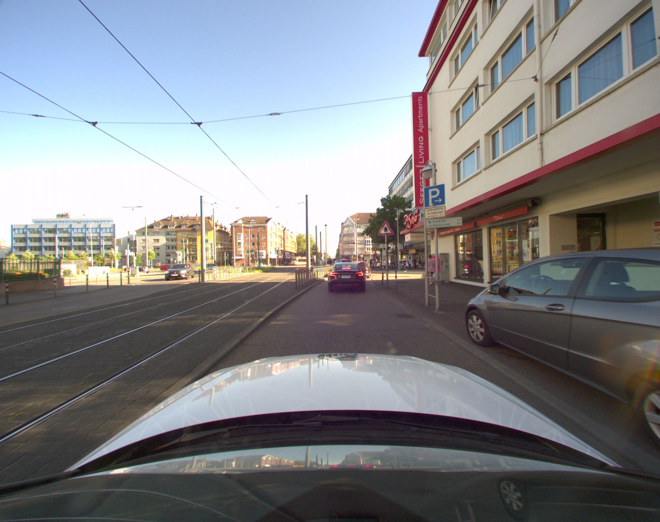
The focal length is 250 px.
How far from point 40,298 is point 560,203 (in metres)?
21.4

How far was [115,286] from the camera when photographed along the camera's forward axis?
57.1ft

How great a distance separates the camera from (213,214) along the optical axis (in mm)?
53003

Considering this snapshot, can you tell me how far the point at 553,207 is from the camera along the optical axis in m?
7.35

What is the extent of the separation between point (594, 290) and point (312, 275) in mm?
15474

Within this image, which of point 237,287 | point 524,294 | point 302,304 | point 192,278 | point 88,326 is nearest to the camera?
point 524,294

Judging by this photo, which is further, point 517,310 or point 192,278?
point 192,278

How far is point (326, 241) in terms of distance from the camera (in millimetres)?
22301

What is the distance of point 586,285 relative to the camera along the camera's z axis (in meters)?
2.60

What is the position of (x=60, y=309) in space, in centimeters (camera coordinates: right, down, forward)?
(-1006, 179, 906)

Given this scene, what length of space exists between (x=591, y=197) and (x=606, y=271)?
18.6 ft

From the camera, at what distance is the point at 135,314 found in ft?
23.5

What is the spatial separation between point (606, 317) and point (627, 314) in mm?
135

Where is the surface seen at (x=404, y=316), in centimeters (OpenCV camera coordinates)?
(192, 155, 679)

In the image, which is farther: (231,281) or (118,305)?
(231,281)

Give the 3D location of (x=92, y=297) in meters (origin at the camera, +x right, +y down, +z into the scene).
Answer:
(-12.09, 1.84, 12.33)

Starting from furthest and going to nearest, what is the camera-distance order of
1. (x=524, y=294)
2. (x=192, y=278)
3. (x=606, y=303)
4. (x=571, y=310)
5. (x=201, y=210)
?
(x=192, y=278), (x=201, y=210), (x=524, y=294), (x=571, y=310), (x=606, y=303)

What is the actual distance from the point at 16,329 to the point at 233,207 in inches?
550

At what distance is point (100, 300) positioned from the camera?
35.9ft

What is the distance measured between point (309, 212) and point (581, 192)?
15436 millimetres

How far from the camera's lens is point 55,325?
6.22 m

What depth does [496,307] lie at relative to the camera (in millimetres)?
3698
